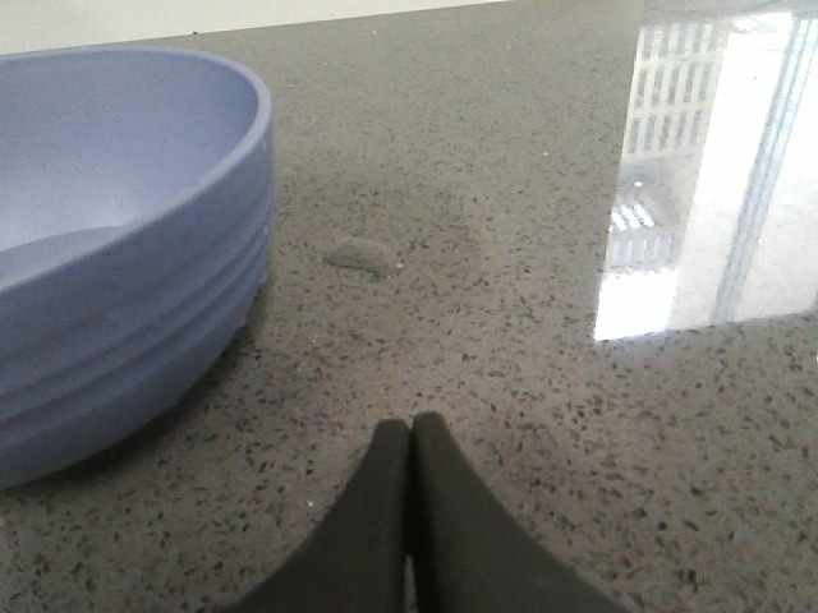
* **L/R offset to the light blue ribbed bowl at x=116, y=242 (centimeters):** left by 5.0
